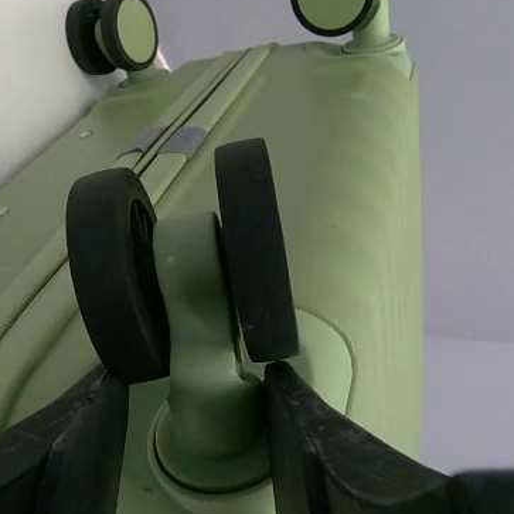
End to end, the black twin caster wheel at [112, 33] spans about 6.8 centimeters.
